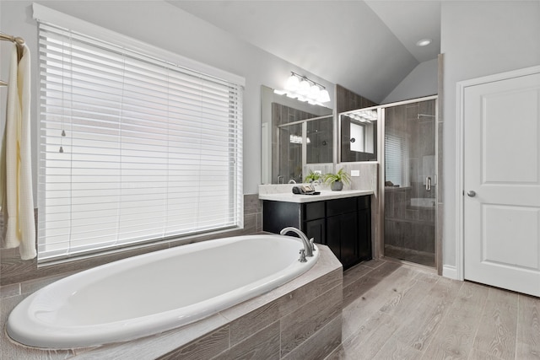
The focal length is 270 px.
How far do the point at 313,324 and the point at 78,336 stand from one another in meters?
1.01

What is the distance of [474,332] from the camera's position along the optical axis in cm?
170

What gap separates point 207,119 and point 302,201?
42.1 inches

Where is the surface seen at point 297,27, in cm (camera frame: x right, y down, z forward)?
(26, -147, 255)

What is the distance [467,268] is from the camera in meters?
2.52

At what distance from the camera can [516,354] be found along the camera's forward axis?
4.90 ft

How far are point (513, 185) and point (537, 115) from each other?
0.59 metres

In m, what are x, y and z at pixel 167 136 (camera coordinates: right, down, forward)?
(-0.78, -0.33, 2.01)

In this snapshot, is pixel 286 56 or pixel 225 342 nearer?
pixel 225 342

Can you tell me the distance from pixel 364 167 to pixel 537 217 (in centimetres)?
158

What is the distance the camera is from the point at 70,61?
159cm

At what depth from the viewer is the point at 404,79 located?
166 inches

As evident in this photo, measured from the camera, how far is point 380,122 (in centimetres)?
325

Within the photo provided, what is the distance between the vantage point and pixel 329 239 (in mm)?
2551

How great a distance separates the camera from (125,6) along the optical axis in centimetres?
179

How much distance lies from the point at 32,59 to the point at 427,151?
338cm

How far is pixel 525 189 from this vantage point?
7.32ft

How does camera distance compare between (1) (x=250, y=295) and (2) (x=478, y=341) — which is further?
(2) (x=478, y=341)

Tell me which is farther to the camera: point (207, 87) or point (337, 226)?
point (337, 226)

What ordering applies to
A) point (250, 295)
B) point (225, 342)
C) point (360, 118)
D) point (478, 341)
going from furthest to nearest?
1. point (360, 118)
2. point (478, 341)
3. point (250, 295)
4. point (225, 342)

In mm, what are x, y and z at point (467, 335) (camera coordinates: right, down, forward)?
(1242, 980, 1664)

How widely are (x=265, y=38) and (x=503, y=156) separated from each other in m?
2.39

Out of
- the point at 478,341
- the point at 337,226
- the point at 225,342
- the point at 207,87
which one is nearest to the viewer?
the point at 225,342
